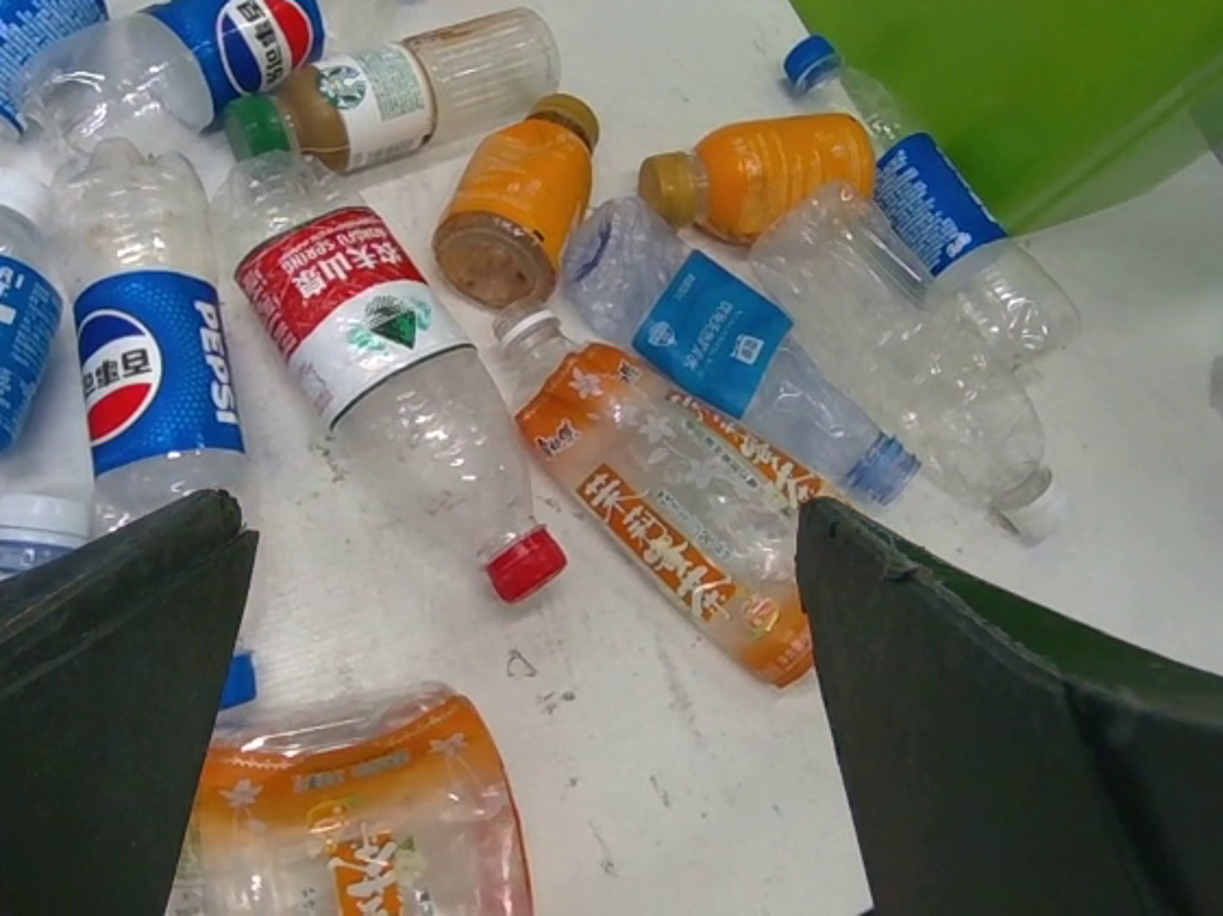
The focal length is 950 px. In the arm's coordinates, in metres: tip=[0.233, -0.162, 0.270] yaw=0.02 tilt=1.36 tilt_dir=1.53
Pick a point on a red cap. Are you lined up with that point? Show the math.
Red cap: at (529, 562)
Where the gripper would land, going straight down: (376, 703)
Gap right in the image ≈ 0.058 m
Gap up in the image ≈ 0.061 m
Image right, in the arm's axes = (cos(yaw), sin(yaw)) = (cos(0.02), sin(0.02)) = (1.000, 0.020)
Image up, in the arm's axes = (-sin(yaw), cos(yaw)) = (-0.020, 1.000)
Move = gap right × image right + gap up × image up = 0.058 × (1.000, 0.020) + 0.061 × (-0.020, 1.000) = (0.057, 0.062) m
Goal = tip + move = (0.233, -0.162) + (0.057, 0.062) = (0.290, -0.100) m
Distance to move = √(0.057² + 0.062²) = 0.084 m
Lined up (within 0.02 m)? 0.084 ≥ 0.02, so no
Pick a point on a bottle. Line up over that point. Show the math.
Bottle: at (388, 373)
Where the gripper would land, going straight down: (376, 703)
Gap right in the image ≈ -0.006 m
Gap up in the image ≈ 0.130 m
Image right, in the arm's axes = (cos(yaw), sin(yaw)) = (cos(0.02), sin(0.02)) = (1.000, 0.020)
Image up, in the arm's axes = (-sin(yaw), cos(yaw)) = (-0.020, 1.000)
Move = gap right × image right + gap up × image up = -0.006 × (1.000, 0.020) + 0.130 × (-0.020, 1.000) = (-0.009, 0.130) m
Goal = tip + move = (0.233, -0.162) + (-0.009, 0.130) = (0.224, -0.032) m
Distance to move = √((-0.009)² + 0.130²) = 0.130 m
Lined up before the move (within 0.02 m)? 0.130 ≥ 0.02, so no
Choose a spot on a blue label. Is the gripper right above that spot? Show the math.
Blue label: at (18, 1)
Where the gripper would land, going straight down: (376, 703)
Gap right in the image ≈ -0.185 m
Gap up in the image ≈ 0.291 m
Image right, in the arm's axes = (cos(yaw), sin(yaw)) = (cos(0.02), sin(0.02)) = (1.000, 0.020)
Image up, in the arm's axes = (-sin(yaw), cos(yaw)) = (-0.020, 1.000)
Move = gap right × image right + gap up × image up = -0.185 × (1.000, 0.020) + 0.291 × (-0.020, 1.000) = (-0.191, 0.287) m
Goal = tip + move = (0.233, -0.162) + (-0.191, 0.287) = (0.042, 0.125) m
Distance to move = √((-0.191)² + 0.287²) = 0.345 m
Lined up (within 0.02 m)? 0.345 ≥ 0.02, so no
